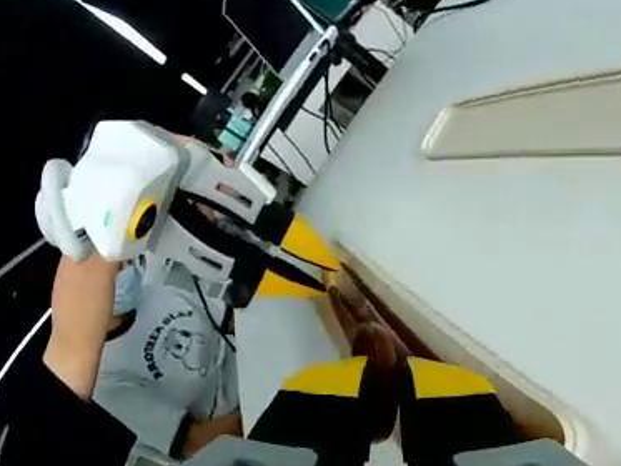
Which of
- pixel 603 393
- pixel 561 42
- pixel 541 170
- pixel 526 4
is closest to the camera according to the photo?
pixel 603 393

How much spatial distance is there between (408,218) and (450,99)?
124 mm

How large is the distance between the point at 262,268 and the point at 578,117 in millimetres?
208

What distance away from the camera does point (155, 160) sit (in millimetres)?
162

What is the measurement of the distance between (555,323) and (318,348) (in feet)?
0.575

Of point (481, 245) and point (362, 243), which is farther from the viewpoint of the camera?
point (362, 243)

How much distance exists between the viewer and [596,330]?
85mm

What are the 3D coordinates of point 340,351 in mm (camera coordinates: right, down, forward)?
(17, 79, 223)

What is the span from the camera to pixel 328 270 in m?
0.259

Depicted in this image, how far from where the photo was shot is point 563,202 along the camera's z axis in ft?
0.399

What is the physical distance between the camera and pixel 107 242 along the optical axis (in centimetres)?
16.3

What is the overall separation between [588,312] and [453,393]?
6.1cm

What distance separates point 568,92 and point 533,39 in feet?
0.301

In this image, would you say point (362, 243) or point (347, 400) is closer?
point (347, 400)

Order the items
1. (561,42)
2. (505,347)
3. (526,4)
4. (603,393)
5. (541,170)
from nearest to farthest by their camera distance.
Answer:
(603,393)
(505,347)
(541,170)
(561,42)
(526,4)

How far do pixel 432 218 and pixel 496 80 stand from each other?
4.80 inches

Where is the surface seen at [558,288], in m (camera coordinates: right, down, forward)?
(0.092, 0.024, 0.107)

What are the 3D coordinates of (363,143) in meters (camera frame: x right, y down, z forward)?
(0.062, -0.107, 0.408)

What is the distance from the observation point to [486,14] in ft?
0.967

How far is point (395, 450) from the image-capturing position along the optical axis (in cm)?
13.7

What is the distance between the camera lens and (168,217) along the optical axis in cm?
21.1

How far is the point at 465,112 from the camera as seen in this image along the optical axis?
234 millimetres

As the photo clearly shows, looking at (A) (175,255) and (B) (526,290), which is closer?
(B) (526,290)
